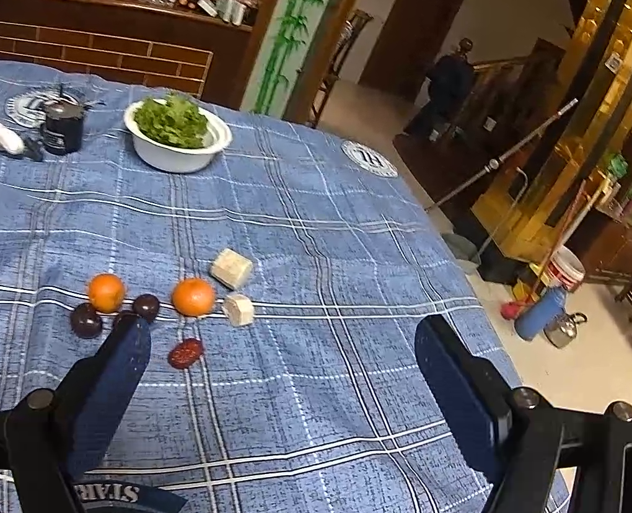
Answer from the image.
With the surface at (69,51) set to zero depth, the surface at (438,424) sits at -51.9 cm.
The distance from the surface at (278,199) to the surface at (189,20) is 83.0 cm.
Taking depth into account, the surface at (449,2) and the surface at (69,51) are 483.2 cm apart.
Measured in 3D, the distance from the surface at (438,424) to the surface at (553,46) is 524.1 cm.
